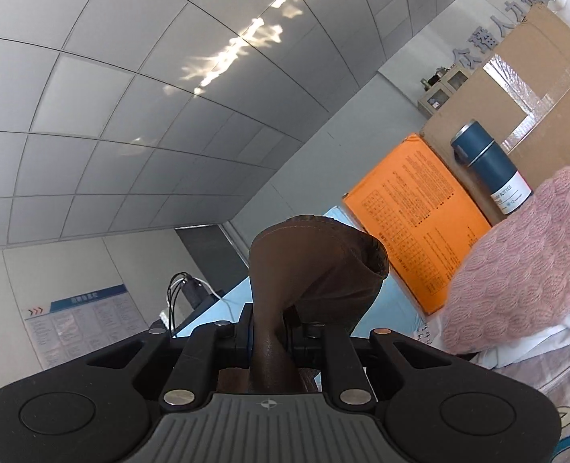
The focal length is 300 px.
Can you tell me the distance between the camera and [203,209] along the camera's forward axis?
402.1 centimetres

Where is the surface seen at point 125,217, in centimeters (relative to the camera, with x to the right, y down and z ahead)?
(-169.3, -16.3, 288.2)

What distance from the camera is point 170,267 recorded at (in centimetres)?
332.8

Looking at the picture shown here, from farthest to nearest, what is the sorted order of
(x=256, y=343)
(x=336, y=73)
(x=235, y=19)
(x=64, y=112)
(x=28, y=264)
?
1. (x=336, y=73)
2. (x=28, y=264)
3. (x=235, y=19)
4. (x=64, y=112)
5. (x=256, y=343)

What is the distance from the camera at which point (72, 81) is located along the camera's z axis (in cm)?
130.4

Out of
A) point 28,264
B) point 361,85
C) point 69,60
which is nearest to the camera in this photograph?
point 69,60

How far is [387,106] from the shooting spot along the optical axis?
368.1cm

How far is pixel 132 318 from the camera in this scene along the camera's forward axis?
2.504m

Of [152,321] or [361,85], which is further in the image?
[361,85]

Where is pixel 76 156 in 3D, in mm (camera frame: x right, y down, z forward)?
(-1542, -575, 1792)

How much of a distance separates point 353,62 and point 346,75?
21.2 centimetres

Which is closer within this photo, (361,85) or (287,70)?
(287,70)

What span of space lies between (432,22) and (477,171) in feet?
14.437

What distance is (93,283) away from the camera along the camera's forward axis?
2.402 metres

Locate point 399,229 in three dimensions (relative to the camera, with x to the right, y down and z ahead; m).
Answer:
(0.209, -0.004, 0.520)

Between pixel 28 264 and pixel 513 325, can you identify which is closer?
pixel 513 325

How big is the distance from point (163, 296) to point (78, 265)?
98.5 centimetres

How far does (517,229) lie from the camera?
21.9cm

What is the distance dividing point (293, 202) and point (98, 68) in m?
3.296

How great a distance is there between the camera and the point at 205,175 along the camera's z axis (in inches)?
131.01

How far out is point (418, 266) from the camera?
0.510 metres

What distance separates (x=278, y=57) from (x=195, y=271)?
2.634 metres

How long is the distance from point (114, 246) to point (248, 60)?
2330mm
